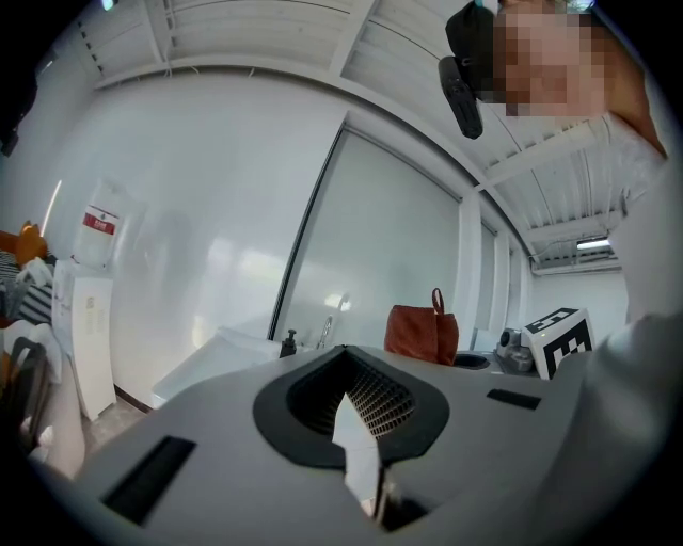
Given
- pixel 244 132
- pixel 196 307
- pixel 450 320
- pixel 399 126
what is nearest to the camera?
pixel 450 320

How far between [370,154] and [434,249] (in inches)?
40.96

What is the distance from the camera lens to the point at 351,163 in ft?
3.806

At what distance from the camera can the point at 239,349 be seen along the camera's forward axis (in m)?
0.624

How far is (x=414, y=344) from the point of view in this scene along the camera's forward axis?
0.150 m

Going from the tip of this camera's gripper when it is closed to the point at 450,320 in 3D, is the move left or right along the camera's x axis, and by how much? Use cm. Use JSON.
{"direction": "right", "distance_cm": 11.2}

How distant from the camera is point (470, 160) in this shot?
1193 millimetres

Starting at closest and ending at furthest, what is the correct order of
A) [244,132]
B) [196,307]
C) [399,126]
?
[196,307], [244,132], [399,126]

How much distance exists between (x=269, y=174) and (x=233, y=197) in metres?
0.244

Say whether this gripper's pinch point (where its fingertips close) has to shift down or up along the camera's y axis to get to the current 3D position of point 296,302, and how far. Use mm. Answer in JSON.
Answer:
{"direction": "down", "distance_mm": 137}

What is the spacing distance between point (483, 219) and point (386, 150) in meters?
1.662

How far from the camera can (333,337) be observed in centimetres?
98.3

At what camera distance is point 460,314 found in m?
1.321

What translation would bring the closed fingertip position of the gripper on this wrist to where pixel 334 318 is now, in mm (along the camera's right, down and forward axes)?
(-50, 251, 888)

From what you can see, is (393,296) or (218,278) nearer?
(218,278)

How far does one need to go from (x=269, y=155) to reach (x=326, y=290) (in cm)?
91.4

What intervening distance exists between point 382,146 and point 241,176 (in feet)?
4.116

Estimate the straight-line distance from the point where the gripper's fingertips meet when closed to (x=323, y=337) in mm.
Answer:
697

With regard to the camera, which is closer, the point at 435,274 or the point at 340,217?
the point at 340,217

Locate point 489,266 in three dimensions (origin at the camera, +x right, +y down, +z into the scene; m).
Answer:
(2.038, -0.062, 1.756)

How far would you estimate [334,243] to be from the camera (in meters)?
1.046

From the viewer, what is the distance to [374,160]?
1.238 meters

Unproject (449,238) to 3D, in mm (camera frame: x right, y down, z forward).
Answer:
(1121, -334, 1462)

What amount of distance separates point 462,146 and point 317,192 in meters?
1.641

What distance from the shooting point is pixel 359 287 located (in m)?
1.072

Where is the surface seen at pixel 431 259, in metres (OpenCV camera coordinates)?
(0.812, -0.098, 1.332)

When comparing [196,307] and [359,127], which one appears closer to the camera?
[196,307]
